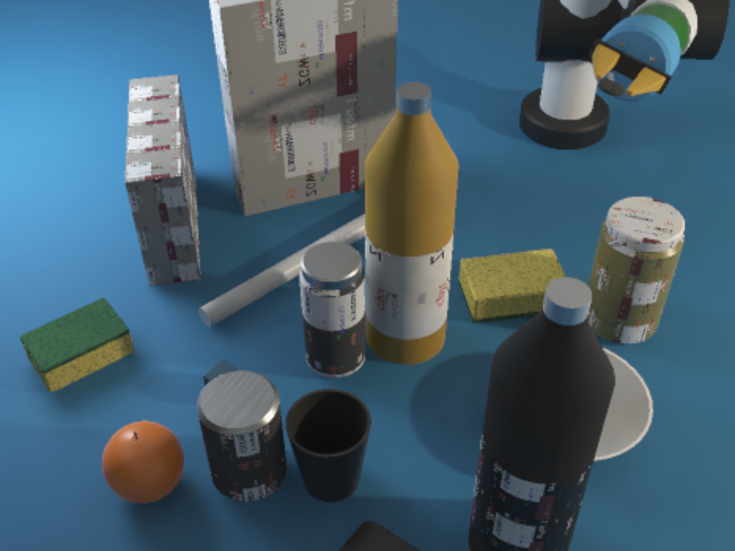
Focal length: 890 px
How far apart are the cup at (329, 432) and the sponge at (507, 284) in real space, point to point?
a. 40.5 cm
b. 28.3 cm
b
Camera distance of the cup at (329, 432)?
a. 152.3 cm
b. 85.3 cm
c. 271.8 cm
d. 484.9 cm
b
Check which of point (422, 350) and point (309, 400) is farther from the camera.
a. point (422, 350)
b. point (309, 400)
a
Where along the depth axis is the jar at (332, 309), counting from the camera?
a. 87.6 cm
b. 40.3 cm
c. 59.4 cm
a
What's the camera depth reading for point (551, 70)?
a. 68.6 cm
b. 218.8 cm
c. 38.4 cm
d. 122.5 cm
d
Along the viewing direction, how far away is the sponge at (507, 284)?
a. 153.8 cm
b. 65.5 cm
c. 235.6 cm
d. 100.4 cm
d
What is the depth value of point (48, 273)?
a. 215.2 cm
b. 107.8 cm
b
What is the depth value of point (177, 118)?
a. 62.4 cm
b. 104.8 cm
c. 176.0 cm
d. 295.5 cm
b
